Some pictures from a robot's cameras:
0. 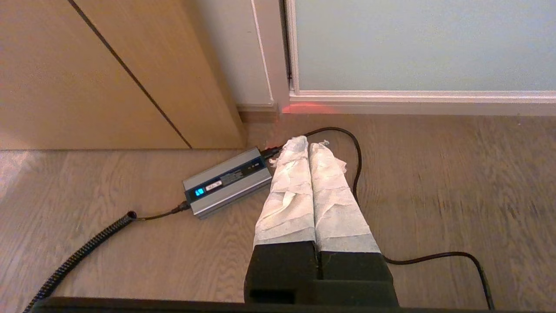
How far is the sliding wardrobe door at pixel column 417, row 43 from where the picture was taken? 60.9 centimetres.
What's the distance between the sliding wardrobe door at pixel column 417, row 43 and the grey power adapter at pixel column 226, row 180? 54.3 centimetres.
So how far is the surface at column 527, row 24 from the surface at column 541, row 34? 4.7 centimetres.
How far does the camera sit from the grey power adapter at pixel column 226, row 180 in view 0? 72.1 centimetres.
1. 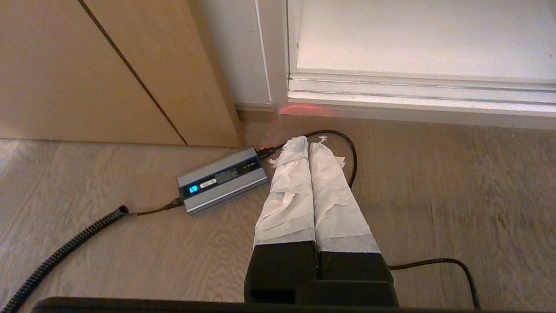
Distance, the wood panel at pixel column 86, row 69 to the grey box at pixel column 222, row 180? 36.5 centimetres.
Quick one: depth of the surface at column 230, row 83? 71.6 centimetres.
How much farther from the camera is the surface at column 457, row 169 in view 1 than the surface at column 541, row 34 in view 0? 17.9 centimetres.
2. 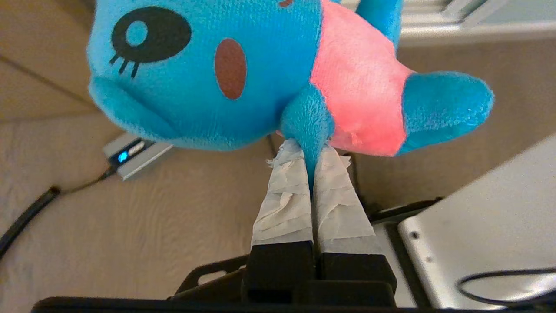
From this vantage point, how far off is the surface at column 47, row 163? 74.7 centimetres.
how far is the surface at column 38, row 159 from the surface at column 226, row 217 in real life 52.2 centimetres.
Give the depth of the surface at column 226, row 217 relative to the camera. 78.9 centimetres.
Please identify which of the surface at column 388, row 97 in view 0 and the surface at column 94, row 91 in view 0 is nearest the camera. The surface at column 94, row 91 in view 0.
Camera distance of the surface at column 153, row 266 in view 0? 70.0 centimetres.
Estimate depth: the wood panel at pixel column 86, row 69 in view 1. 54.1 centimetres.
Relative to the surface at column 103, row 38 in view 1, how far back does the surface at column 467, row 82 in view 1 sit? 30.3 centimetres.
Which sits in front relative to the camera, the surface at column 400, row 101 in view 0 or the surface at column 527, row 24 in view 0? The surface at column 527, row 24 in view 0.
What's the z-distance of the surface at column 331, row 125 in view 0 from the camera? 81.5 centimetres.
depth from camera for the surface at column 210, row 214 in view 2 78.4 centimetres.
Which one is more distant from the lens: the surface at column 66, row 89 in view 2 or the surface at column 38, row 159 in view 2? The surface at column 38, row 159 in view 2.
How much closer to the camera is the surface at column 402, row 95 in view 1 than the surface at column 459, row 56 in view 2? 15.6 centimetres.
